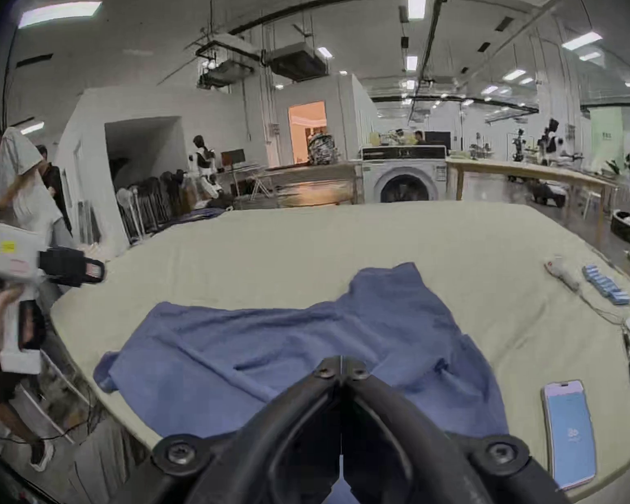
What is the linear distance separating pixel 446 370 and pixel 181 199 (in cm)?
548.3

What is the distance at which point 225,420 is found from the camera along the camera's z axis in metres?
0.238

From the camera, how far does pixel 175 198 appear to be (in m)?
4.447

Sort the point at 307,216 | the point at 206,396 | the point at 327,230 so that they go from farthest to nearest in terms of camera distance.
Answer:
the point at 307,216 → the point at 327,230 → the point at 206,396

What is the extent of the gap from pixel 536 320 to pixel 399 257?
0.362 metres

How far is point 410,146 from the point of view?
1.362 metres

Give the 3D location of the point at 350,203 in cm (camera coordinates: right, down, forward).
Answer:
(29.7, -40.7, 191.2)

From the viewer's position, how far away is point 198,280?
60.7 centimetres

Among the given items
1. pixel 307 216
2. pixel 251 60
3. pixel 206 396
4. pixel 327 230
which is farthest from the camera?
pixel 251 60

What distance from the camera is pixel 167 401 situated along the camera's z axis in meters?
0.258

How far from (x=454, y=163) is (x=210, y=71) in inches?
240.06

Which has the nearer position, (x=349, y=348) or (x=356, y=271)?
(x=349, y=348)

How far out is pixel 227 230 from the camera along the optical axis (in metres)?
1.012

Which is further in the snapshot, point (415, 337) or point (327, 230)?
point (327, 230)

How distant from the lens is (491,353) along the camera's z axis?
24.8 centimetres

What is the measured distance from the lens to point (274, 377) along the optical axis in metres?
0.302

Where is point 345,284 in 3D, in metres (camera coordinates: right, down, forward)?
(0.066, 0.071, 0.498)

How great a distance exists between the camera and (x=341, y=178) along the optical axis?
176.1 cm

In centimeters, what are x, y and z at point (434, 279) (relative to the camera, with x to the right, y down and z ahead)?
(25.5, 5.9, 45.2)

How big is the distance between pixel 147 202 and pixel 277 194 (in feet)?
12.303

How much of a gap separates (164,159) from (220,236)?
18.287 feet

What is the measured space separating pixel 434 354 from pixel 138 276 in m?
0.915

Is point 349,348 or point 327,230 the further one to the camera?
point 327,230
